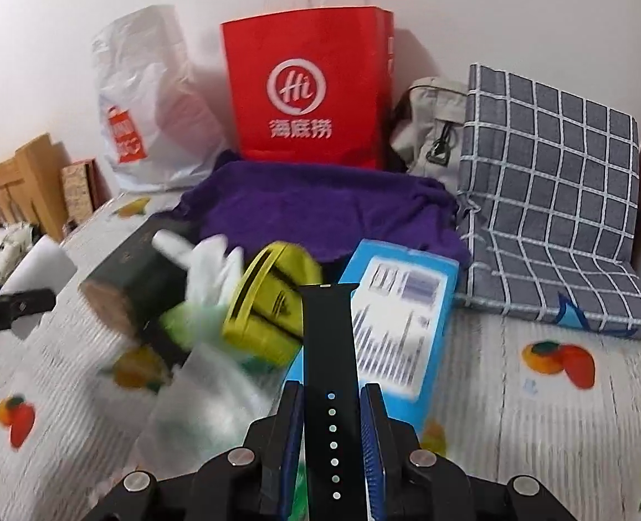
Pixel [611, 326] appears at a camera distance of 253 millimetres.
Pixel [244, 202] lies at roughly 487 millimetres from the camera.
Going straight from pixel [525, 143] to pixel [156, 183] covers 560 millimetres.
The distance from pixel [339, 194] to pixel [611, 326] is 390 millimetres.
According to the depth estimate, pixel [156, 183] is 537 millimetres from the camera.
